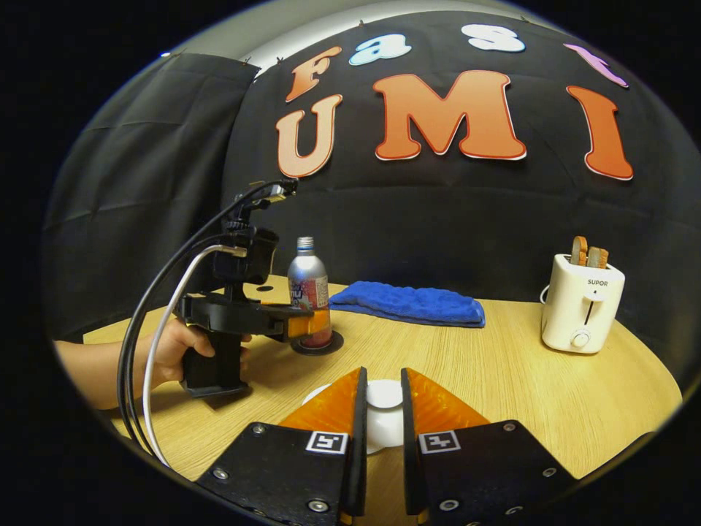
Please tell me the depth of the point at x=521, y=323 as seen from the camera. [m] Estimated at 0.386 m.
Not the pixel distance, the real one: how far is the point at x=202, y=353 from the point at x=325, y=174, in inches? They're about 24.5 in apart.
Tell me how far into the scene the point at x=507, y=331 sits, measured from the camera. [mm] Maybe 369 mm.
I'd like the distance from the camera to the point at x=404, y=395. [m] Maybe 0.107 m.
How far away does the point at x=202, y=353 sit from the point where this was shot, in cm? Depth: 19.1 cm.
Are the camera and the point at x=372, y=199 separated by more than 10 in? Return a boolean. True
